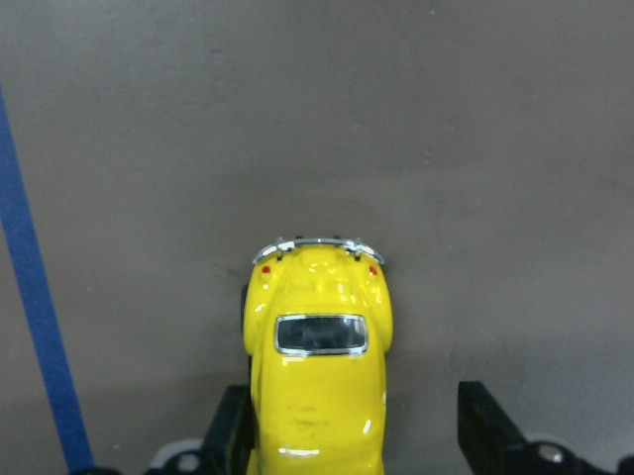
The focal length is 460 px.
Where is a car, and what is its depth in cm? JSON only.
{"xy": [318, 376], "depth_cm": 12.4}
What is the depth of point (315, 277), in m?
0.134
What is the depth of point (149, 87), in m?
0.142
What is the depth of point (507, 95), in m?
0.148
